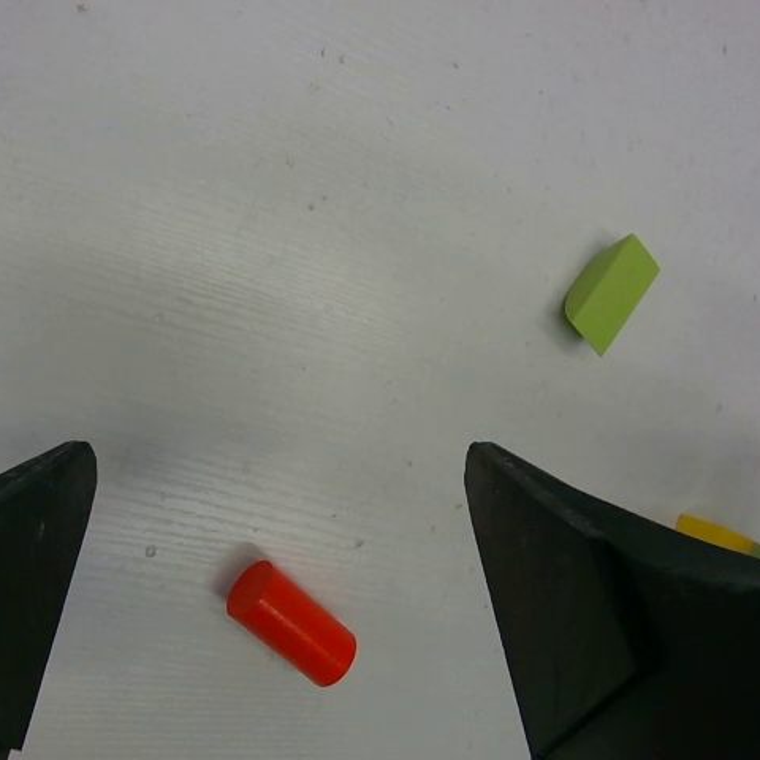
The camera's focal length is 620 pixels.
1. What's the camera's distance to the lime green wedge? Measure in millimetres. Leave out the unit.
275
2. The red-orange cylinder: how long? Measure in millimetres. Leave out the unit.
56
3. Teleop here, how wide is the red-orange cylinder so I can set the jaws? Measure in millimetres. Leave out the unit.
23
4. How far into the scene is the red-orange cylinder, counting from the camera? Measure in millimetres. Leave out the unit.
226
